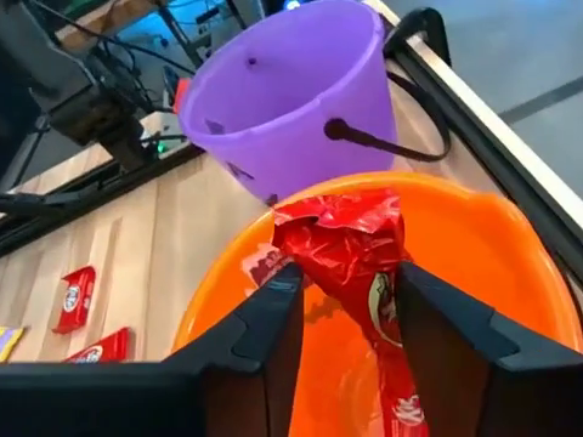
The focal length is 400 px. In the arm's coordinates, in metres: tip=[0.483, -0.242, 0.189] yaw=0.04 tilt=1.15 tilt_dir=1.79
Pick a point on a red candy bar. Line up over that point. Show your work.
Red candy bar: pixel (354, 261)
Spot straight below the gripper: (359, 283)
Offset right in the picture ~ 0.000 m
Offset up in the picture ~ 0.002 m
Picture right, in the arm's axes = (cos(yaw), sin(yaw)) = (cos(0.04), sin(0.04)) = (0.999, 0.040)
Picture up, in the arm's axes = (-sin(yaw), cos(yaw)) = (-0.040, 0.999)
Move = offset right * picture right + offset up * picture up = 0.000 * (0.999, 0.040) + 0.002 * (-0.040, 0.999) = (0.000, 0.002) m
Target = tip + move = (0.483, -0.242) + (0.000, 0.002) = (0.483, -0.240) m
Distance to move = sqrt(0.000**2 + 0.002**2) = 0.002 m
Lined up before the move (within 0.02 m)? 0.002 < 0.02, so yes
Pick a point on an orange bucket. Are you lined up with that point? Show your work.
Orange bucket: pixel (505, 279)
Spot straight below the gripper: (359, 283)
Offset right in the picture ~ 0.044 m
Offset up in the picture ~ 0.032 m
Picture right, in the arm's axes = (cos(yaw), sin(yaw)) = (cos(0.04), sin(0.04)) = (0.999, 0.040)
Picture up, in the arm's axes = (-sin(yaw), cos(yaw)) = (-0.040, 0.999)
Move = offset right * picture right + offset up * picture up = 0.044 * (0.999, 0.040) + 0.032 * (-0.040, 0.999) = (0.043, 0.034) m
Target = tip + move = (0.483, -0.242) + (0.043, 0.034) = (0.526, -0.208) m
Distance to move = sqrt(0.043**2 + 0.034**2) = 0.055 m
Lined up (within 0.02 m)? 0.055 >= 0.02, so no
